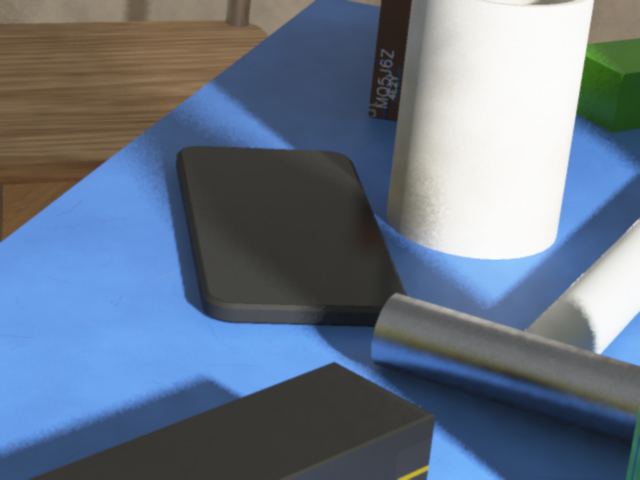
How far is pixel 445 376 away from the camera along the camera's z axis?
2.219 ft

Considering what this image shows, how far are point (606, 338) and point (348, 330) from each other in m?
0.094

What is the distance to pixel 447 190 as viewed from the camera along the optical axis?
0.786m

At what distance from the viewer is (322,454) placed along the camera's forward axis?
0.558m

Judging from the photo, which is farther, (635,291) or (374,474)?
(635,291)

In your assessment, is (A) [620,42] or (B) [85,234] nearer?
(B) [85,234]

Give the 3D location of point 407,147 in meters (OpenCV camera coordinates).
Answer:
(0.035, -0.037, 0.796)

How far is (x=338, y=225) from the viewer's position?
79.0 centimetres

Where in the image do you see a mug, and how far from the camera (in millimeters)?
(486, 124), 772 millimeters

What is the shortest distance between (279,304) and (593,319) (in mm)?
114

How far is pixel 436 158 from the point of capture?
784 mm

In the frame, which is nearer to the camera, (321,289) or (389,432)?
(389,432)

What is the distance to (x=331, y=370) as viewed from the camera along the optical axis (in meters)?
0.606

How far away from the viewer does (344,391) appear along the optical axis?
0.594 meters

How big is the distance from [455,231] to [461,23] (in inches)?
3.39

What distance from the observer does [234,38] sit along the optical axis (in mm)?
2327

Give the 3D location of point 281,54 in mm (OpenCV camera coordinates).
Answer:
(-20, -95, 1009)

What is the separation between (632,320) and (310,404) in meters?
0.210
